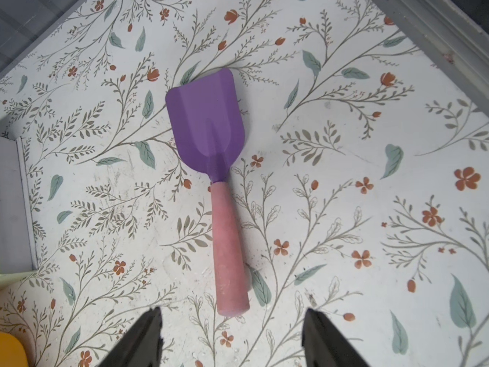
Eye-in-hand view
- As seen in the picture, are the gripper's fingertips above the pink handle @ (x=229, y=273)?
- Nope.
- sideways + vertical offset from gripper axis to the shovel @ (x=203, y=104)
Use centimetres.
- Left: 3.4cm and up: 4.5cm.
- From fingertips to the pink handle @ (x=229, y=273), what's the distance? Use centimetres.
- 9.9cm.
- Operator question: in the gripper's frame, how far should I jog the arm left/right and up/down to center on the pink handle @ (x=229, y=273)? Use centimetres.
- Left: 0.6cm and down: 5.6cm.
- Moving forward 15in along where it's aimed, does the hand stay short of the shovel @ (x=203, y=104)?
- Nope.
